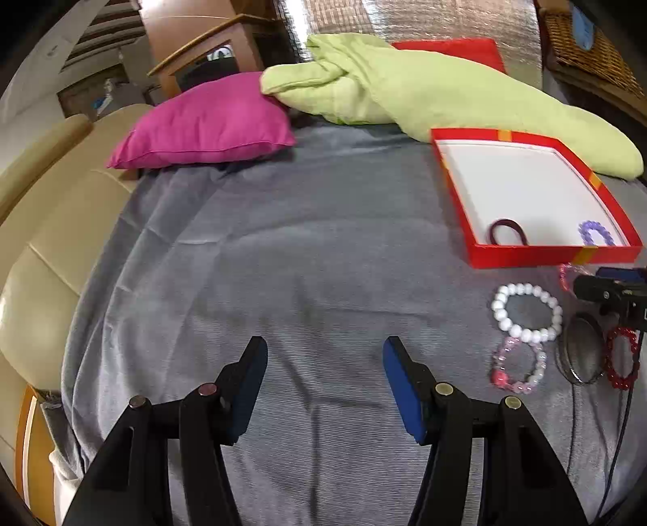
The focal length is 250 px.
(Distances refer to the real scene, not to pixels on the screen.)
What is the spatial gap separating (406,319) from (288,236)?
0.16 metres

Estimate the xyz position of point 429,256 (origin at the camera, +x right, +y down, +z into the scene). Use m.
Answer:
(0.095, -0.019, 0.208)

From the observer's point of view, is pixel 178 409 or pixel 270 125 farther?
pixel 270 125

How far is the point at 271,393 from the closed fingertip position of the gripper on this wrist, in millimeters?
73

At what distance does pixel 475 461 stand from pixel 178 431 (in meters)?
0.16

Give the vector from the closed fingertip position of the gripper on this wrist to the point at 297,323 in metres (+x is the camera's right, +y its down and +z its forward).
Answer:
(-0.021, 0.002, 0.067)

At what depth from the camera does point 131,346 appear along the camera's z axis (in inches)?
9.06

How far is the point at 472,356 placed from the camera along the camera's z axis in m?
0.14

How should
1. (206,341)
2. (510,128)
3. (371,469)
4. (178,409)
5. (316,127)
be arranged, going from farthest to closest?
(316,127), (510,128), (206,341), (371,469), (178,409)

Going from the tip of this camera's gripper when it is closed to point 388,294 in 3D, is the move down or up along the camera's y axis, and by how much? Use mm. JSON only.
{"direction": "up", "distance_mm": 22}

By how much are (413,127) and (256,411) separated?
1.410 feet

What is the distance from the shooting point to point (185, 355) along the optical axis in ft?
0.68

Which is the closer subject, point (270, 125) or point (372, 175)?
point (372, 175)

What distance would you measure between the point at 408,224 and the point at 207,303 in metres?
0.23

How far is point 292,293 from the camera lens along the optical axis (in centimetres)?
22.0

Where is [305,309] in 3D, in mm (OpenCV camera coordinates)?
(-15, 26, 205)

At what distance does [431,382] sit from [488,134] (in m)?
0.42

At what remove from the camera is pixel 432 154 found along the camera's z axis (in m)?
0.33

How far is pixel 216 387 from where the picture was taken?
7.5 cm

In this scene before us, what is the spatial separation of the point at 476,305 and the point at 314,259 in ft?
0.50

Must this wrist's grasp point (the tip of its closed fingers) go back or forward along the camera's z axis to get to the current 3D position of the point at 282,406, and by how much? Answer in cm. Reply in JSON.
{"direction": "forward", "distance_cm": 2.8}

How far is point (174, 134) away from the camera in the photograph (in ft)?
1.14

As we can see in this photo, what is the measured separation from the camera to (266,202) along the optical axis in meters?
0.34

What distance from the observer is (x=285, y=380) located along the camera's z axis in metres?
0.17

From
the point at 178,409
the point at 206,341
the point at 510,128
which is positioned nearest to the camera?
the point at 178,409

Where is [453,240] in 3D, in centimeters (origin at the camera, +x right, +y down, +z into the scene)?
(12.5, -3.6, 21.4)

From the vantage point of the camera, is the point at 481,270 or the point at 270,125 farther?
the point at 270,125
